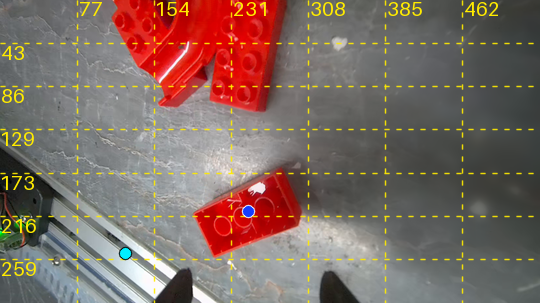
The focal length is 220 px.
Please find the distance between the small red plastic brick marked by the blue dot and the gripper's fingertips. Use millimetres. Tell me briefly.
About 47 mm straight-line.

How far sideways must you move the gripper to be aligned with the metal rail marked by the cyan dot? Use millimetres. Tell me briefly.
123 mm to the left.

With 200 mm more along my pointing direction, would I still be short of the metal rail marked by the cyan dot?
No.

